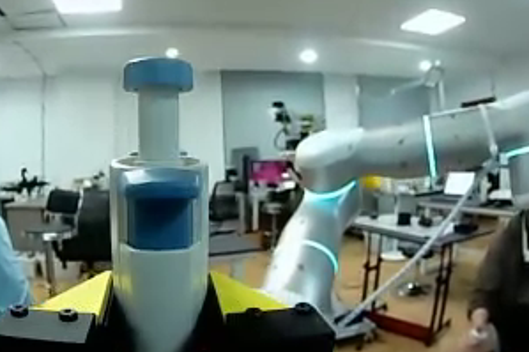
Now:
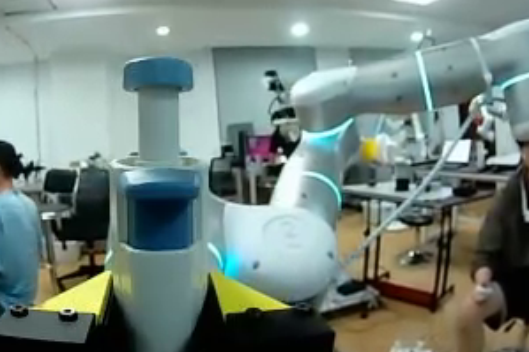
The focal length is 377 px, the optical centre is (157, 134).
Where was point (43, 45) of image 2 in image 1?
[51, 61]
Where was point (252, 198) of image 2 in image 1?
[254, 225]
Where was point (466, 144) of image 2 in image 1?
[469, 176]
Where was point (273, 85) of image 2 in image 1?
[280, 117]
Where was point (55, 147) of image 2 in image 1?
[60, 163]
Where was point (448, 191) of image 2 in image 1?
[449, 227]
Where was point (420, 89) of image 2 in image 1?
[425, 156]
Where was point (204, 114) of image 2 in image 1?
[209, 139]
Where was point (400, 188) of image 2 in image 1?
[402, 222]
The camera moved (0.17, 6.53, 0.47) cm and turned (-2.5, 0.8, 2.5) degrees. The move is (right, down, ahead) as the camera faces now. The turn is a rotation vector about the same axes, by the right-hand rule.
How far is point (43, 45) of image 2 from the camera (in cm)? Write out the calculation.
Same point in image 1: (51, 61)
Lens distortion: too large to triangulate
Depth ≈ 468.3 cm
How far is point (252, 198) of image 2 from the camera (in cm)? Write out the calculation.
Same point in image 1: (254, 225)
Lens distortion: small
Without the rotation = (254, 225) rotated by (2.5, -0.8, -2.5) degrees = (251, 203)
Shift in y = 203 − 198 = 5 px, too small to triangulate
Depth ≈ 496.9 cm
